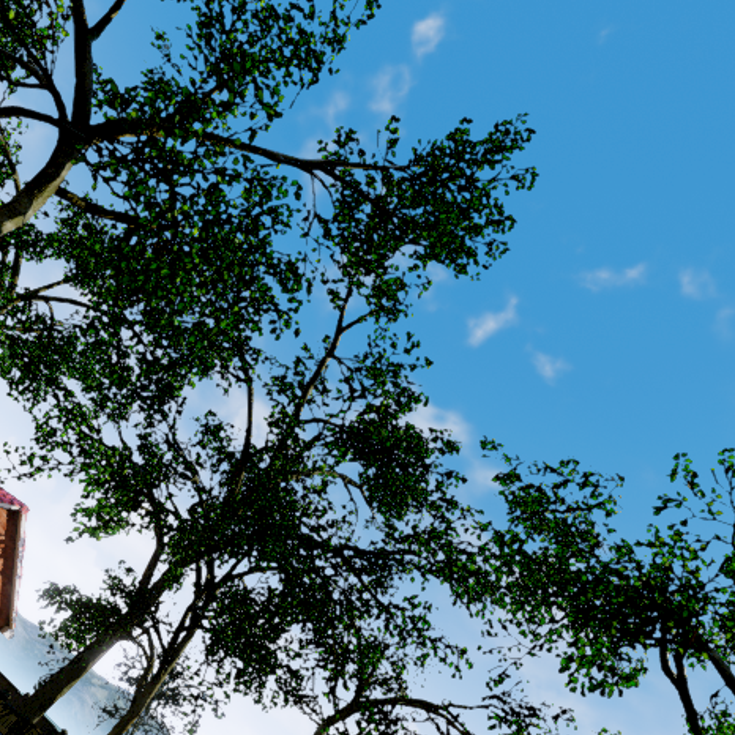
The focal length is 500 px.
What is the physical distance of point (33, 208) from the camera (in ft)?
24.0

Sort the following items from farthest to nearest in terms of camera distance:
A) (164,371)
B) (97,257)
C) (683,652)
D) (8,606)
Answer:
(8,606)
(164,371)
(97,257)
(683,652)

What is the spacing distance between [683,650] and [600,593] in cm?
140

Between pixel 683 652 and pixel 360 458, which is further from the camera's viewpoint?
pixel 360 458

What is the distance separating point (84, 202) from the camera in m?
7.90

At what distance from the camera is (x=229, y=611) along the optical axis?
547 inches

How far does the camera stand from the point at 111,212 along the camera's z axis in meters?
8.27

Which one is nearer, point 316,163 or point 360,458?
point 316,163

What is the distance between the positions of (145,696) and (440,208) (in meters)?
17.7

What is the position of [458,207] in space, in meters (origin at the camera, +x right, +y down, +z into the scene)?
(1.83, -3.26, 10.44)

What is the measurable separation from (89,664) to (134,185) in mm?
21756

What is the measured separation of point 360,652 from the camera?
808 inches

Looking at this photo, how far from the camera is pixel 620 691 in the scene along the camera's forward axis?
24.9 ft

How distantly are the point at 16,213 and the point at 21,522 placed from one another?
1924 centimetres

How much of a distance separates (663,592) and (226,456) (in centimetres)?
2619

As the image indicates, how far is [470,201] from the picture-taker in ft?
35.3

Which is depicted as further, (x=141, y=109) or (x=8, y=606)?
(x=8, y=606)

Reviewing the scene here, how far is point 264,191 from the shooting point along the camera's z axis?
18.1ft

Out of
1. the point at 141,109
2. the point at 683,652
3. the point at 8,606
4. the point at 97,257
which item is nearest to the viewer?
the point at 141,109

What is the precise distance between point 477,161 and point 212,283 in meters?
5.87

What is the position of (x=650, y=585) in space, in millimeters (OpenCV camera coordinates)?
(4530, 3506, 8250)

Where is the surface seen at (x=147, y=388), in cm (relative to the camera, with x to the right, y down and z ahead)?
(-788, 75, 1768)

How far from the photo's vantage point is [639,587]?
8965 millimetres
